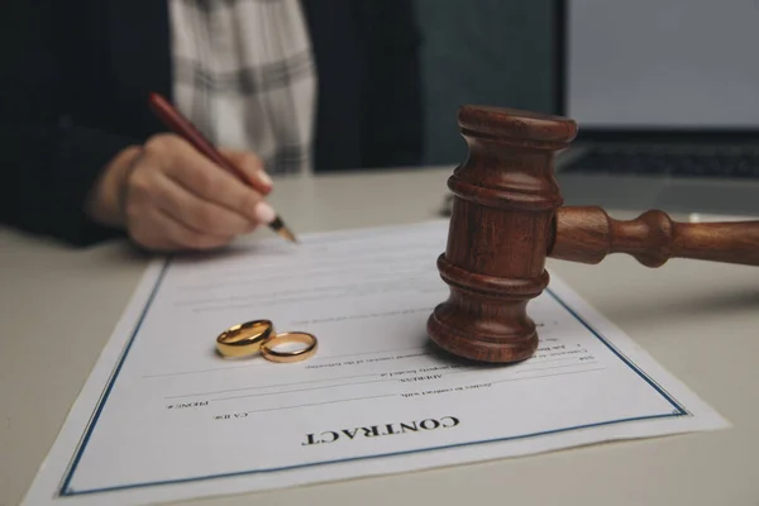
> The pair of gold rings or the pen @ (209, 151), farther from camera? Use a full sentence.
Given the pair of gold rings and the pen @ (209, 151), the farther one from the lens is the pen.
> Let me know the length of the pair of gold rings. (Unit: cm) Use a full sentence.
At full length, the pair of gold rings measures close to 3.9 cm.
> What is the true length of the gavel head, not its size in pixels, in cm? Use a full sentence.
Judging from the image, the gavel head is about 9.1 cm long.
